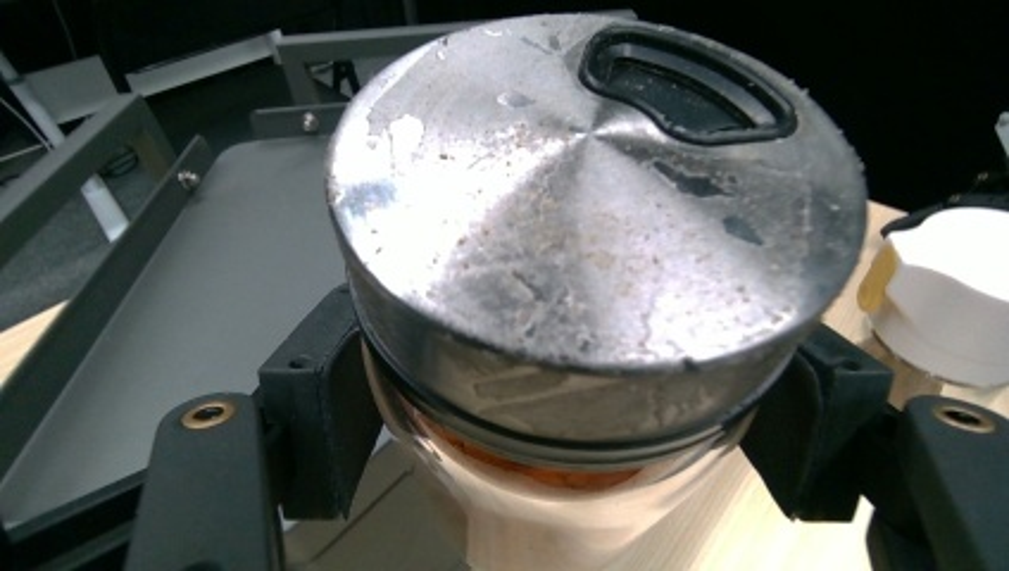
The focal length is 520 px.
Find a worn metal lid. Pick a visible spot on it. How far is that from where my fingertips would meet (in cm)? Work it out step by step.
Where the fingertips would meet: at (548, 320), depth: about 11.4 cm
Worn metal lid: at (596, 189), depth: about 5.5 cm
Ahead = object depth - fingertip depth = 5.5 - 11.4 = -5.9 cm
Right of the fingertips: about 0.0 cm
Down from the fingertips: about -1.8 cm
Total distance = sqrt(ahead^2 + right^2 + down^2) = sqrt((-5.9)^2 + 0.0^2 + (-1.8)^2) = 6.2 cm
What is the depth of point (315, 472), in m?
0.072
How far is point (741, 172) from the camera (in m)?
0.058
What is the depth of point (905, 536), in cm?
6.3
